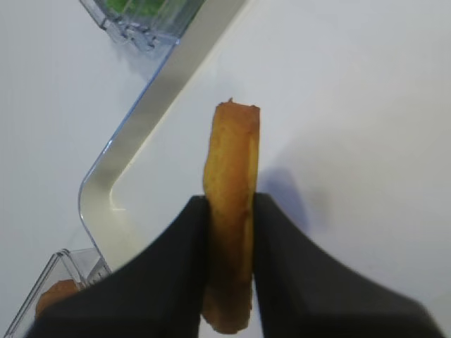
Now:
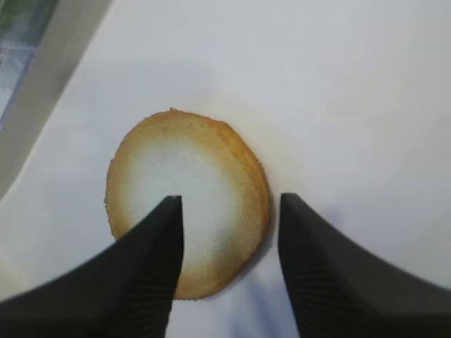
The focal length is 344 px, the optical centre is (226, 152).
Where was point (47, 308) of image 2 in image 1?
on the gripper
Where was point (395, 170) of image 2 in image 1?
out of view
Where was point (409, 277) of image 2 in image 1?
on the gripper
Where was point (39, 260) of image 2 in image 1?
[147, 220]
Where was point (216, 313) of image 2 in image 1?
hidden
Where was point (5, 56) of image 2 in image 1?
[159, 44]
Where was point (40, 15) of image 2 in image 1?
[188, 12]
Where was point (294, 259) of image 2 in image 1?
on the gripper
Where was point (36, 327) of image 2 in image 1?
on the gripper
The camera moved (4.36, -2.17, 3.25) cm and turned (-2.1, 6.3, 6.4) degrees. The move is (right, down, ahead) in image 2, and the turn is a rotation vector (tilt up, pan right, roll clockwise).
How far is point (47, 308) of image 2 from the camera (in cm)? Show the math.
Match in image 1: it moves with the camera, so can't triangulate
Depth by eye ≈ 5.5 cm
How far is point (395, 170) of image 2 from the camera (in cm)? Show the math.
Match in image 1: out of view, so can't triangulate
Depth by eye ≈ 14.8 cm
